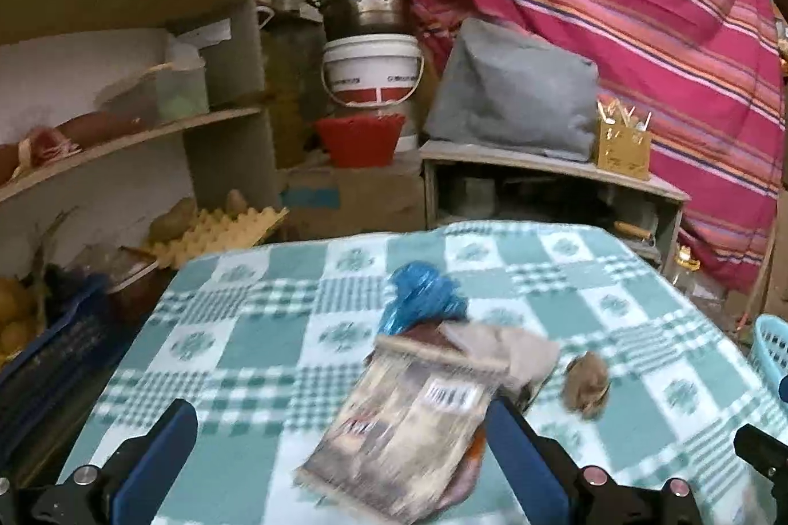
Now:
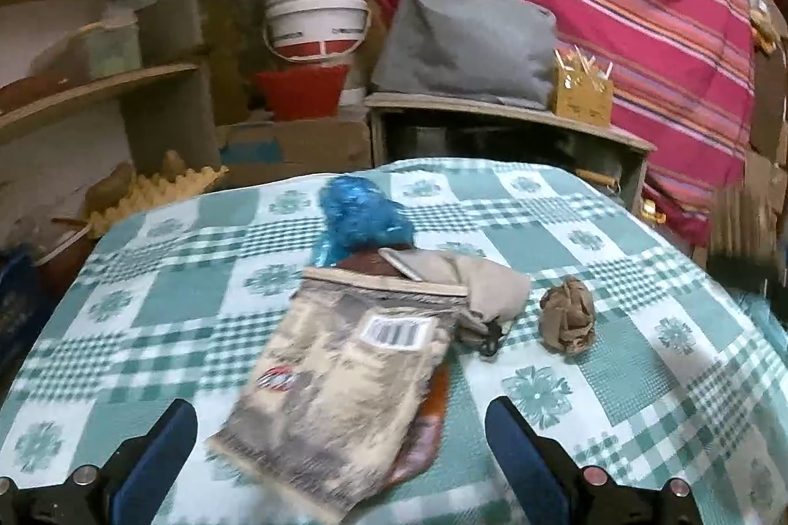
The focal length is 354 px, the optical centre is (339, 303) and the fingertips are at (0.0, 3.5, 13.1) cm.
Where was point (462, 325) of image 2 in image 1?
[502, 389]
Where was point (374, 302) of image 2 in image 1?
[434, 371]
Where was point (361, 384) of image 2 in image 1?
[423, 434]
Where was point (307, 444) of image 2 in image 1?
[379, 477]
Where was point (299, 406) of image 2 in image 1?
[374, 449]
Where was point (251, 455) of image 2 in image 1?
[332, 483]
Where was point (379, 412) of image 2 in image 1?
[436, 455]
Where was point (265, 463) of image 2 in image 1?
[344, 490]
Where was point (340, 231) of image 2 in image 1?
[409, 307]
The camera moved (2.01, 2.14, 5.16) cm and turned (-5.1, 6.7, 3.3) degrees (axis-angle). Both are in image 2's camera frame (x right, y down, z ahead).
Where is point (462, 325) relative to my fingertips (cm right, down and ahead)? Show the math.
Same point in image 1: (502, 389)
Lens distortion: too large to triangulate
Depth ≈ 19.7 cm
Right of the camera ≈ 7.2 cm
Down from the camera ≈ 1.3 cm
From the fingertips = (right, down, depth) - fingertips = (7.2, 1.3, 19.7) - (0.0, 3.5, 13.1) = (7.2, -2.2, 6.6) cm
Is that point where the fingertips would close? no
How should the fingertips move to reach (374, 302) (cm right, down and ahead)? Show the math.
Same point in image 1: (434, 371)
Lens distortion: too large to triangulate
Depth ≈ 18.0 cm
Right of the camera = (x - centre x) × depth / focal length = (374 - 339) × 18.0 / 354 = 1.8 cm
Down from the camera = (y - centre y) × depth / focal length = (302 - 303) × 18.0 / 354 = -0.1 cm
From the fingertips = (right, down, depth) - fingertips = (1.8, -0.1, 18.0) - (0.0, 3.5, 13.1) = (1.8, -3.6, 4.9) cm
Is that point where the fingertips would close? no
